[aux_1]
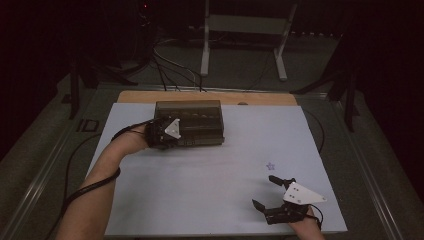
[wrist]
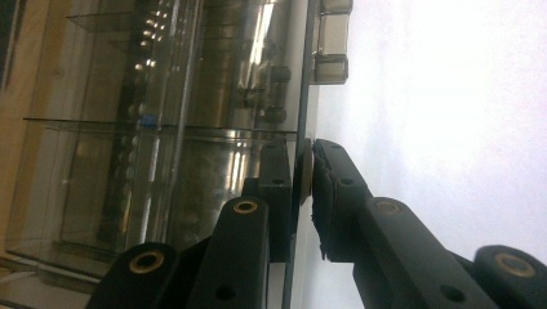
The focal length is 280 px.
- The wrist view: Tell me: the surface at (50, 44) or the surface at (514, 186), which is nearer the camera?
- The surface at (514, 186)
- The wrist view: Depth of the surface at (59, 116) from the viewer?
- 19.4 centimetres
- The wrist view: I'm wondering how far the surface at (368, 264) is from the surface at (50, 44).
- 23.9 centimetres
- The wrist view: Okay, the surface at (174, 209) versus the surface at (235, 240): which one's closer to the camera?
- The surface at (235, 240)
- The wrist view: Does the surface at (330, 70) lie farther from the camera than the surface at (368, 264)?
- Yes
